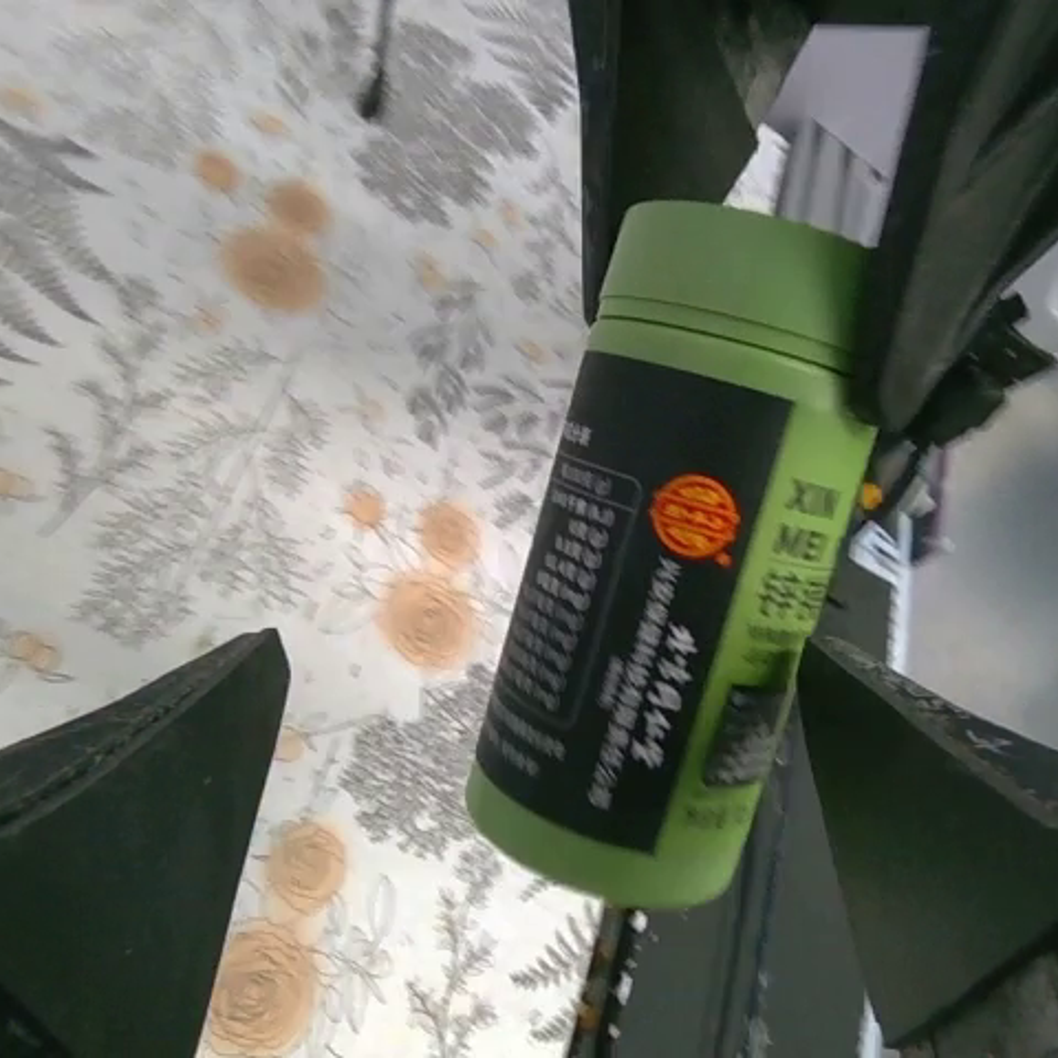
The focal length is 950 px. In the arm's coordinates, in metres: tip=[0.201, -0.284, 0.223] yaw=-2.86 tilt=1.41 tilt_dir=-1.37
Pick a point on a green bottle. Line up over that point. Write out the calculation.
Green bottle: pixel (713, 439)
Spot straight below the gripper: (537, 658)
Gap right in the image ~ 0.010 m
Gap up in the image ~ 0.022 m
Image right, in the arm's axes = (cos(yaw), sin(yaw)) = (cos(-2.86), sin(-2.86)) = (-0.961, -0.278)
Image up, in the arm's axes = (-sin(yaw), cos(yaw)) = (0.278, -0.961)
Move = gap right * image right + gap up * image up = 0.010 * (-0.961, -0.278) + 0.022 * (0.278, -0.961) = (-0.003, -0.024) m
Goal = tip + move = (0.201, -0.284) + (-0.003, -0.024) = (0.198, -0.308) m
Length of the move = sqrt((-0.003)**2 + (-0.024)**2) = 0.024 m
Already lined up (within 0.02 m)? 0.024 >= 0.02, so no
